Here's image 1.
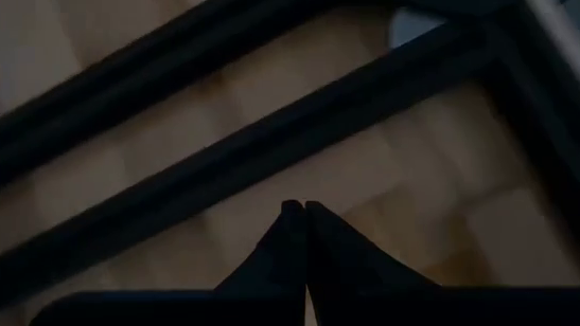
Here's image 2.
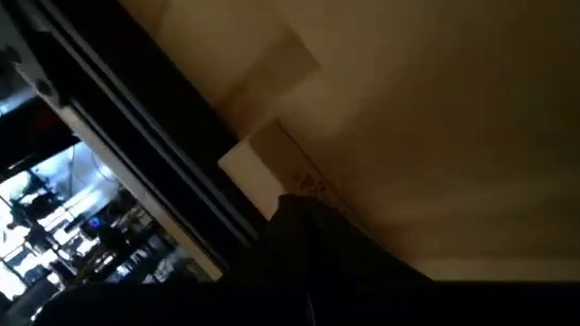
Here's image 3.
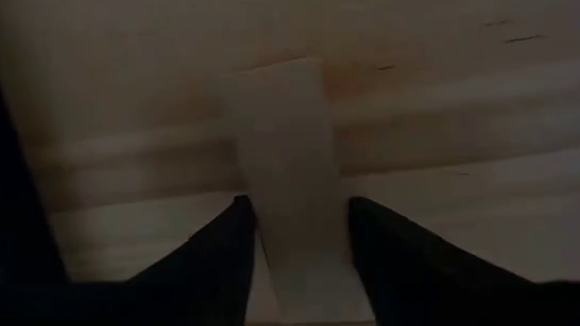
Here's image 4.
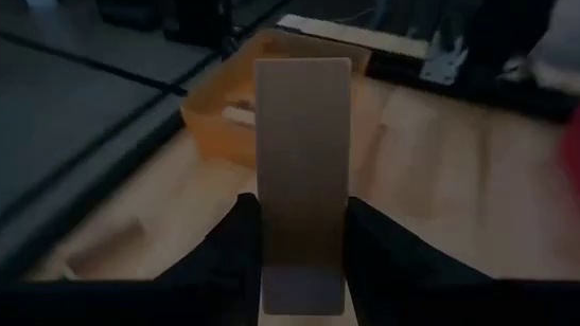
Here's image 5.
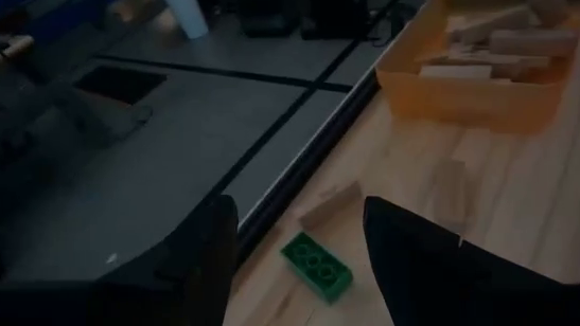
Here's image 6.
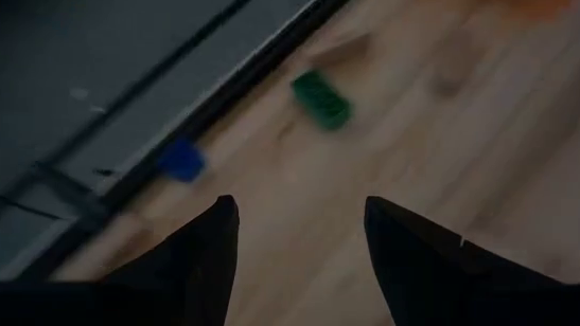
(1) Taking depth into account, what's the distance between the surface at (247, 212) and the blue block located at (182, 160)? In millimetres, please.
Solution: Taking depth into account, the surface at (247, 212) and the blue block located at (182, 160) are 80 mm apart.
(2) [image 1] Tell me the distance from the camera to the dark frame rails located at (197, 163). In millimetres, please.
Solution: The camera sees the dark frame rails located at (197, 163) at a depth of 130 mm.
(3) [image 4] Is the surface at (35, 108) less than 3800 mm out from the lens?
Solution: Yes
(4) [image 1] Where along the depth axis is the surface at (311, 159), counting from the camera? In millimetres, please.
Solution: The camera sees the surface at (311, 159) at a depth of 138 mm.
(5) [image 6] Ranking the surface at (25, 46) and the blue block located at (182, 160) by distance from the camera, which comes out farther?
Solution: Of the pair the surface at (25, 46) and the blue block located at (182, 160), the one farther out is the surface at (25, 46).
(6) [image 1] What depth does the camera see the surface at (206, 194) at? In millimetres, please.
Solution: The surface at (206, 194) lies at roughly 130 mm from the camera.
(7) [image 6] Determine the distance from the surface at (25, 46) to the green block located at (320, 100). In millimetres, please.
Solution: The surface at (25, 46) and the green block located at (320, 100) are 2108 mm apart.
